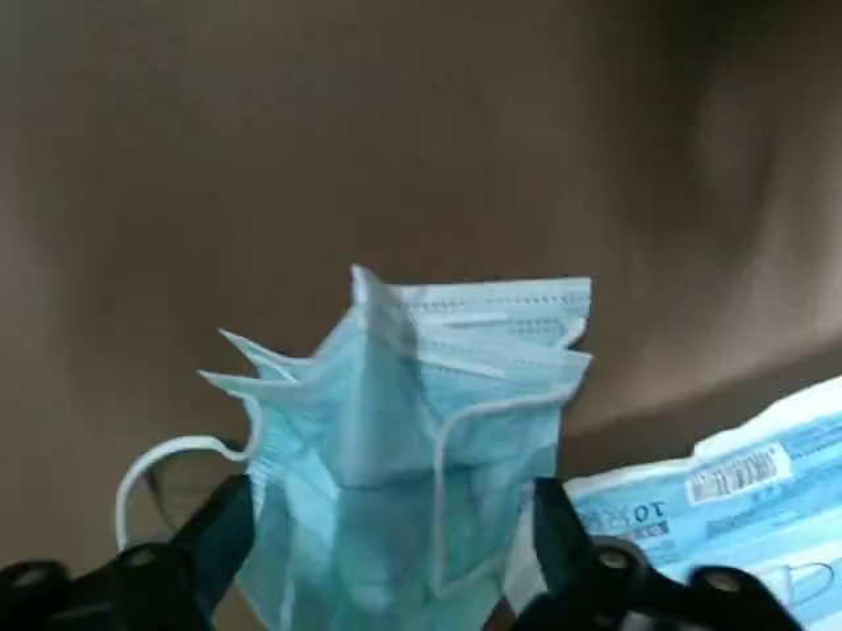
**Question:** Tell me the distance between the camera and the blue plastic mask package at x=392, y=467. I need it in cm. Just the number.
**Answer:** 14.0

